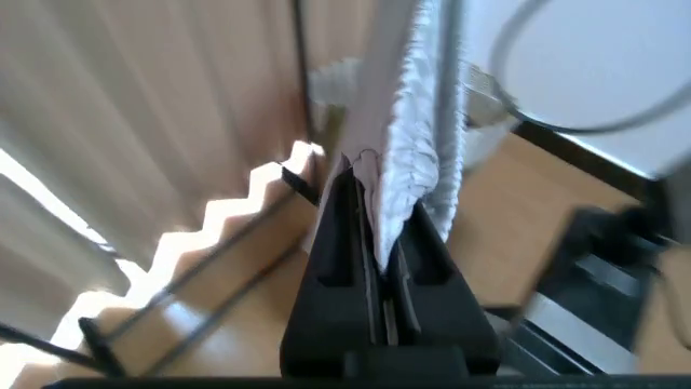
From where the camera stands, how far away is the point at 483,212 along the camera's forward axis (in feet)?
4.00

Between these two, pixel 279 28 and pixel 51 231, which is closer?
pixel 51 231

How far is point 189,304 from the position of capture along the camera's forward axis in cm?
103.9

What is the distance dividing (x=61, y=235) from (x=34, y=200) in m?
0.12

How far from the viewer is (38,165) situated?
26.96 inches

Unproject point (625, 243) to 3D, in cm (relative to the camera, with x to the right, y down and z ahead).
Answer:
(42.5, 7.6, 52.4)

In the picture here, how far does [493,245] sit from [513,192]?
0.24 meters

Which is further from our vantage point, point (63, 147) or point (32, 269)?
point (32, 269)

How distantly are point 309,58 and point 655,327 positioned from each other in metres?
1.28

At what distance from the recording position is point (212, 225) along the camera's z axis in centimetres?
117.7

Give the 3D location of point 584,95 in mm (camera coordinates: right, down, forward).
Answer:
(862, -344, 1244)

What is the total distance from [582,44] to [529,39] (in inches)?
7.01

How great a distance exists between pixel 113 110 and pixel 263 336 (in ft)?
2.22

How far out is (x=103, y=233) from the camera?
2.905ft

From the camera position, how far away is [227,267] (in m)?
1.11

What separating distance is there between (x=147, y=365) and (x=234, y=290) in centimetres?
29.0

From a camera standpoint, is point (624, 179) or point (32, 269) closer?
point (32, 269)

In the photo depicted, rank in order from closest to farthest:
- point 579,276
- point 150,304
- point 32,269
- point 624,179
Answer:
point 579,276
point 32,269
point 150,304
point 624,179

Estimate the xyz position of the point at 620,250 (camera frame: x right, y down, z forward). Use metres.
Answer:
(0.428, 0.087, 0.537)

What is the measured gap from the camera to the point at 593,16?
3.605ft

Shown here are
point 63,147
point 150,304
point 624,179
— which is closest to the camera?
point 63,147

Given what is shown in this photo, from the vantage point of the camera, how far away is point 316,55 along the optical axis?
3.605 ft

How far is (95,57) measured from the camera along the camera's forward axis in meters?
0.66
